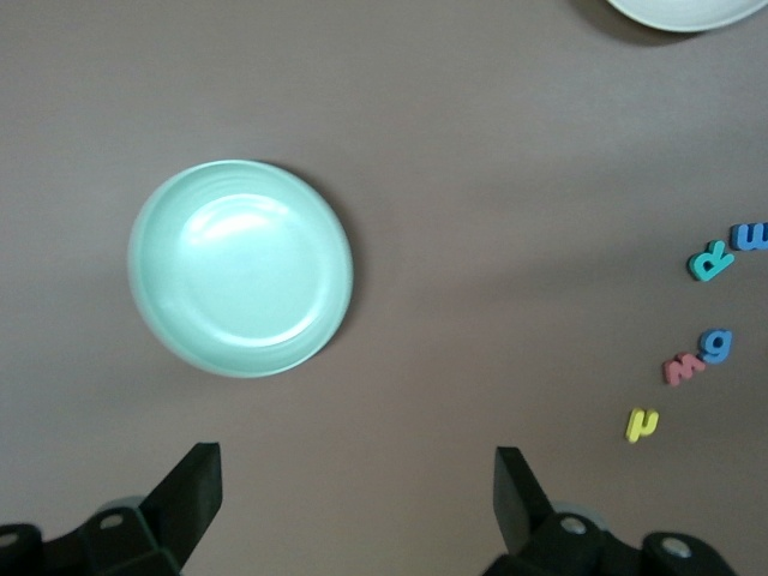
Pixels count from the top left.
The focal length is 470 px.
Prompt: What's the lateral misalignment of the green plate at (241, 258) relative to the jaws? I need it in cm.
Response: left: 12.9

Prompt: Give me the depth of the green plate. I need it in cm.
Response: 44.3

